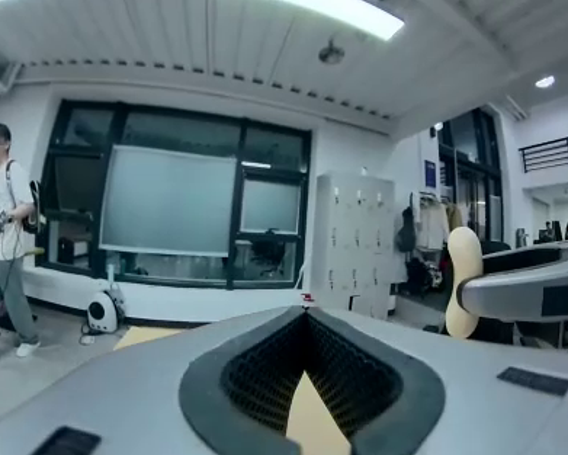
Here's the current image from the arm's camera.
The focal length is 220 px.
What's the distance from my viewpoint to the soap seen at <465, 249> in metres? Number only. 0.13
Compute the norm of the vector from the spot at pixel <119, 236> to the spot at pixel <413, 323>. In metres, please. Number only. 3.70
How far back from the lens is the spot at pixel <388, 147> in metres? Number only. 2.86
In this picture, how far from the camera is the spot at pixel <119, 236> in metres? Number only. 2.30
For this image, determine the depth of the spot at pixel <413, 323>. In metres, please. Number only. 2.43
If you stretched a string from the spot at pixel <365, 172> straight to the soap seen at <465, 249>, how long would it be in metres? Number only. 2.40
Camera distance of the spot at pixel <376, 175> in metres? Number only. 2.81
